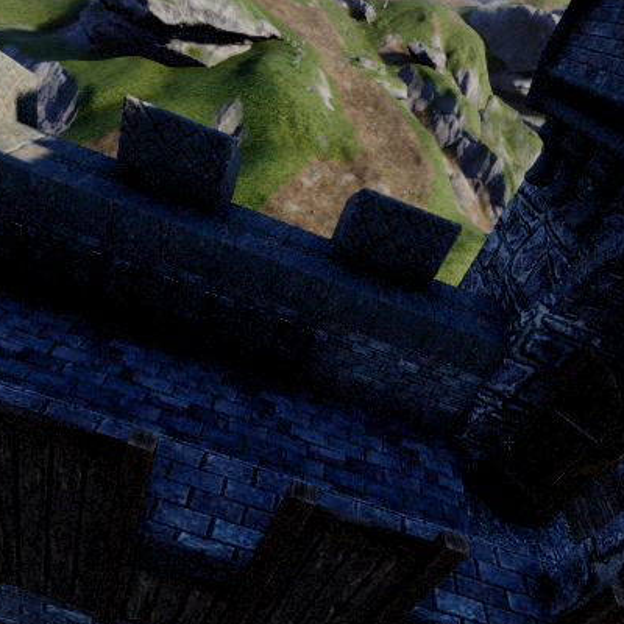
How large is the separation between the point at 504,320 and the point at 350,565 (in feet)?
16.8

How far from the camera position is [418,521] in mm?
4415

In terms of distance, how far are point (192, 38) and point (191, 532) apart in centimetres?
4830

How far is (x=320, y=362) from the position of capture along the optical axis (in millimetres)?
6945

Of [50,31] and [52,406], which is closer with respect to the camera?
[52,406]

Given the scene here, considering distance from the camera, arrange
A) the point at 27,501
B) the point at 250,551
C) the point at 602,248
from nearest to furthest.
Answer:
the point at 27,501
the point at 250,551
the point at 602,248

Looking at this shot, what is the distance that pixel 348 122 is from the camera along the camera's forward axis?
1698 inches

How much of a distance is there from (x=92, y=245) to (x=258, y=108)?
36.1 meters

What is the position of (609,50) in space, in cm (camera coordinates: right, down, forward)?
(345, -297, 664)

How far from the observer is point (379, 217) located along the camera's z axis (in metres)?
6.57

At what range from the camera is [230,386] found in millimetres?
6636

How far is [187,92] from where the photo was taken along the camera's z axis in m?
40.8

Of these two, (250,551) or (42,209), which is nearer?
(250,551)

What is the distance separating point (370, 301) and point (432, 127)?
52.8 m

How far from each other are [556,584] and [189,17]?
4746 cm

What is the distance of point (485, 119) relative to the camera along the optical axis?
61770 mm

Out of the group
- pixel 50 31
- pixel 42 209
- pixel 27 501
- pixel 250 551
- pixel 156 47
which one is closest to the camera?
pixel 27 501

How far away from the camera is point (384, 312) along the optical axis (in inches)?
255

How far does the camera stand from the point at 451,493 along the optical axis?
252 inches

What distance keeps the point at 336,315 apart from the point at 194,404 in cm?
215

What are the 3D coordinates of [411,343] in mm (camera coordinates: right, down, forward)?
(1290, 465, 6679)

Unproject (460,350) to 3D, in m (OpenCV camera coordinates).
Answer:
(1.93, 0.55, 6.66)
